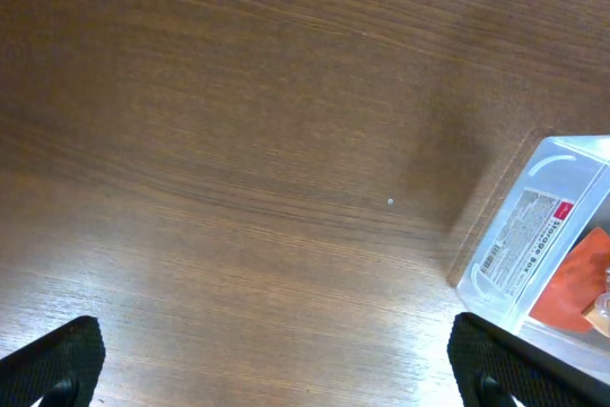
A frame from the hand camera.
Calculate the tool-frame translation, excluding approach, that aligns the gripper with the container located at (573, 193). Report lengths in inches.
right by 7.8 in; down by 1.1 in
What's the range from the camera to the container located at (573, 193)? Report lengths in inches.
9.6 in
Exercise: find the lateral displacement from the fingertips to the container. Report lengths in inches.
right by 7.8 in
